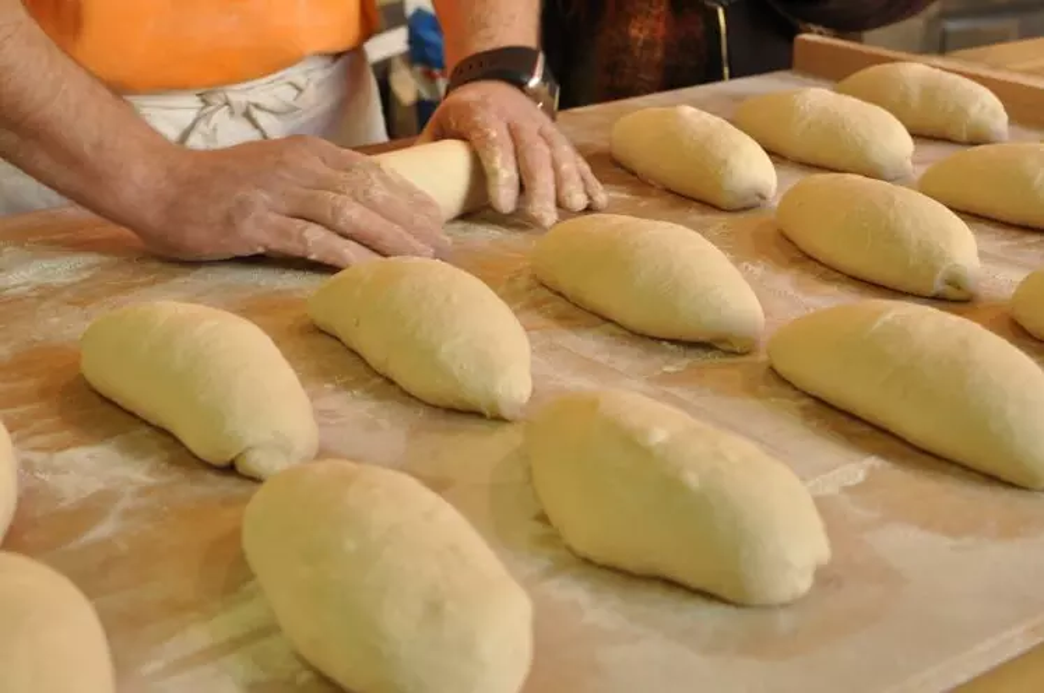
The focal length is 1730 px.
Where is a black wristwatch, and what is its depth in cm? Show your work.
Position in the image: (510, 73)
Opposite edges: (457, 63), (556, 84)
Span in the image = √((556 − 457)² + (84 − 63)²) = 101 px
Real span ≈ 7.2 cm
Distance = focal length × real span / span in the image = 1730 × 7.2 / 101 = 123.3 cm
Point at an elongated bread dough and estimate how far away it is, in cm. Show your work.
Position in the image: (674, 498)
Opposite edges: (528, 431), (822, 565)
Span in the image = √((822 − 528)² + (565 − 431)²) = 323 px
Real span ≈ 14.6 cm
Distance = focal length × real span / span in the image = 1730 × 14.6 / 323 = 78.2 cm
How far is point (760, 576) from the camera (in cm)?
75.7
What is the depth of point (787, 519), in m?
0.77
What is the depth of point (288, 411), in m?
0.85
